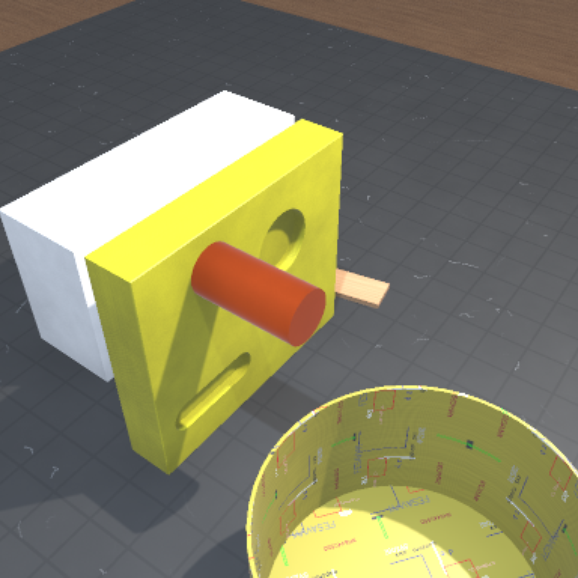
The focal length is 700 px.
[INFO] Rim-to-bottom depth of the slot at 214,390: 0.7 cm
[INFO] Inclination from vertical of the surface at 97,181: 90°
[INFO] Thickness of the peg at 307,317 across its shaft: 3.1 cm
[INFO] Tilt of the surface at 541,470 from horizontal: 89°
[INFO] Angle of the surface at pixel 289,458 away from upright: 1°
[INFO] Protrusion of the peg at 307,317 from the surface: 6.3 cm
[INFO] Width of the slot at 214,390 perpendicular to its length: 2.1 cm
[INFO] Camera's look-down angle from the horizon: 41°
